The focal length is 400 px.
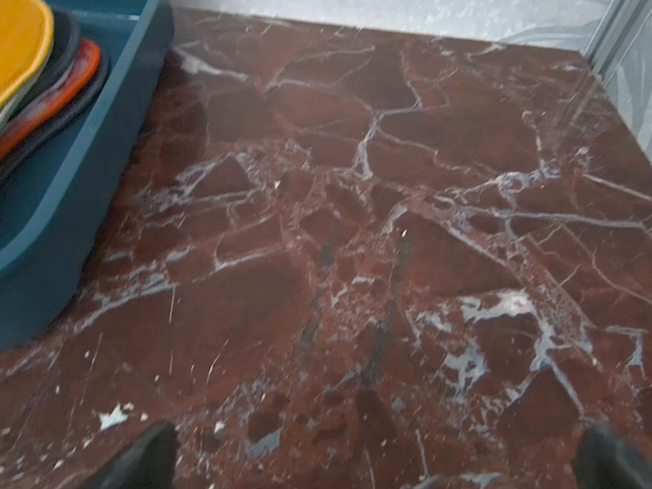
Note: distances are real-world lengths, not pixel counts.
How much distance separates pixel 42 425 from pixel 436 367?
20.1cm

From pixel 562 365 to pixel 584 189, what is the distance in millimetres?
161

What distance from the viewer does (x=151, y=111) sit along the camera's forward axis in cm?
34.6

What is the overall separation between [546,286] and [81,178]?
0.290 metres

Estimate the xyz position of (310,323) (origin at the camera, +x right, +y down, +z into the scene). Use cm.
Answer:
(-0.7, 4.3, 24.9)

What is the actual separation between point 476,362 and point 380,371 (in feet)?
0.192

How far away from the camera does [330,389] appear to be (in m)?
0.229

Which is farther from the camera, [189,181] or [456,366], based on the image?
[189,181]

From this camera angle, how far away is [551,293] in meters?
0.262

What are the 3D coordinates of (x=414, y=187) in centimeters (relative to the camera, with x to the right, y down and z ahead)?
(7.2, -4.3, 31.3)

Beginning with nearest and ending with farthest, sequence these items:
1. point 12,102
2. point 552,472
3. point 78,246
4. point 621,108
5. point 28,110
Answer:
point 552,472 < point 78,246 < point 12,102 < point 28,110 < point 621,108

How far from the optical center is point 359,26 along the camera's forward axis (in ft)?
1.577

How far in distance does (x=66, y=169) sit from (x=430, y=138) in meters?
0.264

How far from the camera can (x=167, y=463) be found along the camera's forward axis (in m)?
0.100

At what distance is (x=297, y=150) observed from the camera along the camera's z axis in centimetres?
33.0

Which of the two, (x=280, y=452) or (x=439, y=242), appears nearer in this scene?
(x=280, y=452)

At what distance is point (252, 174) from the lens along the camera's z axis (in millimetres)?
313

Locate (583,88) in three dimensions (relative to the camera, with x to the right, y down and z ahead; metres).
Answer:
(0.288, -0.162, 0.406)

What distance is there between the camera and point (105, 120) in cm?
23.8

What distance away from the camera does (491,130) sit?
0.358 metres

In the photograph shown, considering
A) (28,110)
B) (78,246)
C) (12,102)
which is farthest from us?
(28,110)

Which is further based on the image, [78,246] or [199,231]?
[199,231]

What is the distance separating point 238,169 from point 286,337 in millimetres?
133
